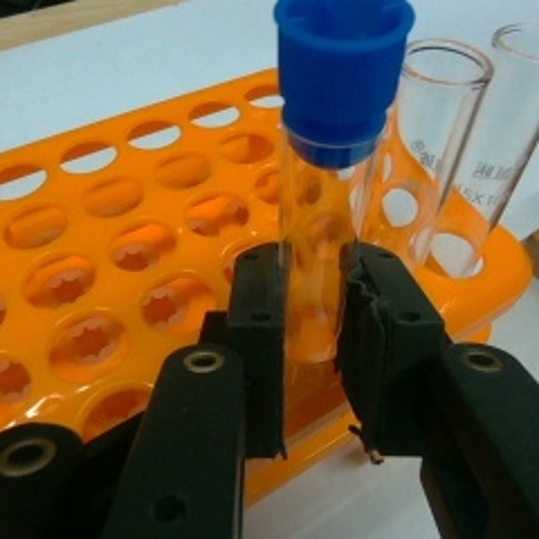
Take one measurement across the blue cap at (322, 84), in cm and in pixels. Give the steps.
True size ≈ 1.2 cm
Opposite edges: (281, 84), (396, 84)
Size in pixels = 396 - 281 = 115 px
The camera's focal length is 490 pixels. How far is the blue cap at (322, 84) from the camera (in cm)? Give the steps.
Depth = focal length · true size / size in pixels = 490 · 1.2 / 115 = 5.1 cm
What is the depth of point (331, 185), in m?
0.061
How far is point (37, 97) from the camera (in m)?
0.263
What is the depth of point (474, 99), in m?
0.076
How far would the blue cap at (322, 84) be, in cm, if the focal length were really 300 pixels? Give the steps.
Depth = focal length · true size / size in pixels = 300 · 1.2 / 115 = 3.1 cm
